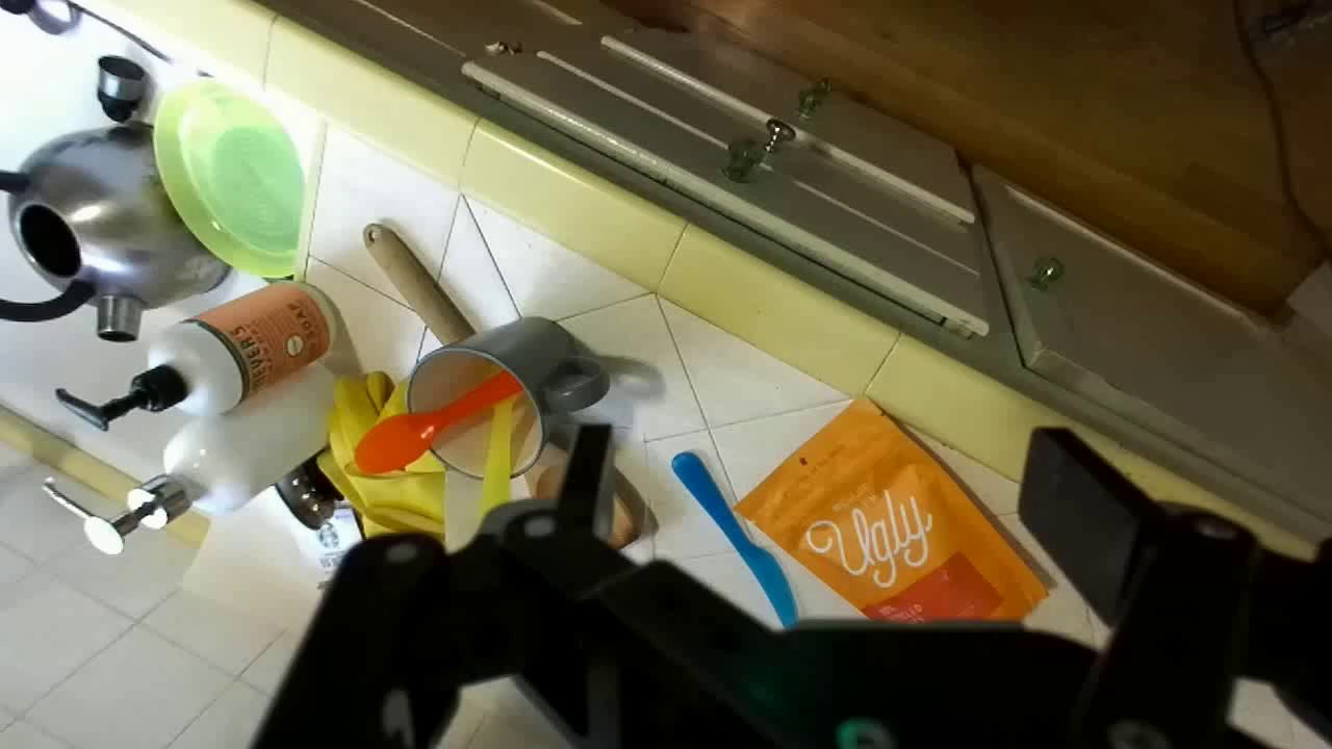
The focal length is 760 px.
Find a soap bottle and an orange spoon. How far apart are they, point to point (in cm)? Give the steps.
Soap bottle: at (224, 355), depth ≈ 51.6 cm
Orange spoon: at (395, 443), depth ≈ 48.7 cm
Offset in the image plane ≈ 13.9 cm
Depth offset = 51.6 − 48.7 = 2.9 cm
Distance = √(offset in the image plane² + depth offset²) = √(13.9² + 2.9²) = 14.2 cm
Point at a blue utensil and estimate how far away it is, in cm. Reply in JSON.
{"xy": [687, 466], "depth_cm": 56.4}
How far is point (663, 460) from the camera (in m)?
0.580
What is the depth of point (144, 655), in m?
0.695
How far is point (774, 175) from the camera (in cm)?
63.7
